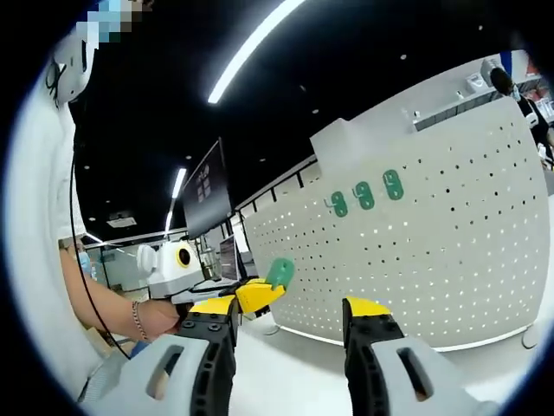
**teleop here, will the green hook fit between the pads at 4.3 centimetres open? (Y/N)**
Y

**Compare the pegboard with the dark monitor: which one is closer to the camera? Tell me briefly.**
The closer one is the pegboard.

**how far away is the green hook from the camera in this shot
Tell me briefly.**
The green hook sits about 18.3 centimetres away.

